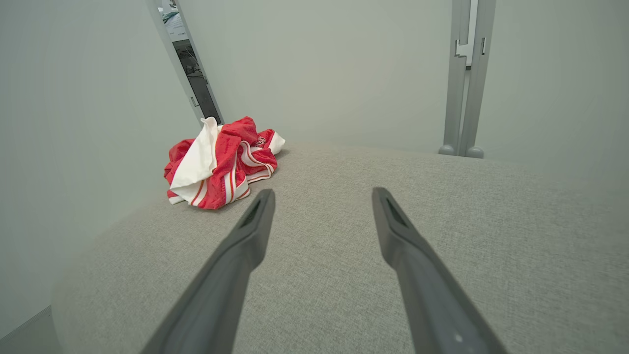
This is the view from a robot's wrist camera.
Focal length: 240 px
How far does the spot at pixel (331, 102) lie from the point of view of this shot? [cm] 79.3
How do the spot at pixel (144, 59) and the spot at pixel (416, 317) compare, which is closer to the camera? spot at pixel (416, 317)
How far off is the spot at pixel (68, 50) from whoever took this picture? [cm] 59.5
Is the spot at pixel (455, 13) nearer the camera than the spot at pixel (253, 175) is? no
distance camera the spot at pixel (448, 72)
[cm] 57.5
